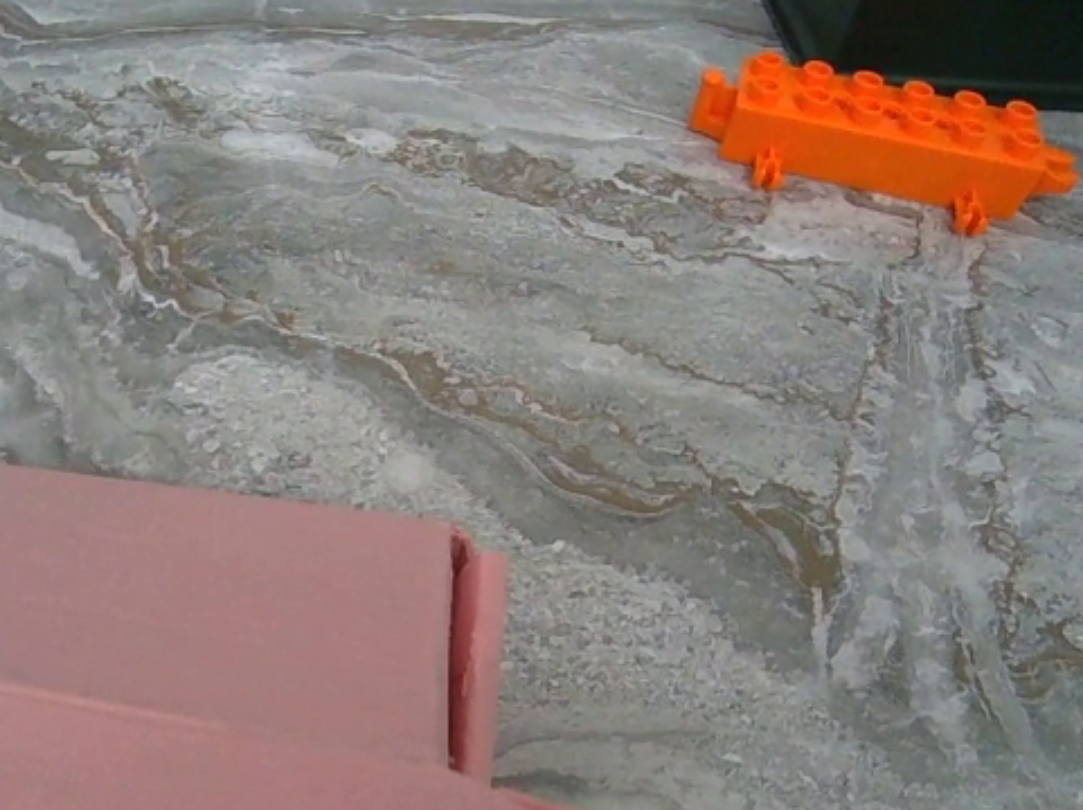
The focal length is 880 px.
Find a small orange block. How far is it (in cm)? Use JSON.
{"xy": [967, 154], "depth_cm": 26.8}
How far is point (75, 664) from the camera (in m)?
0.12
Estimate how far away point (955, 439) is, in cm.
22.7
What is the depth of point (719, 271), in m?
0.26
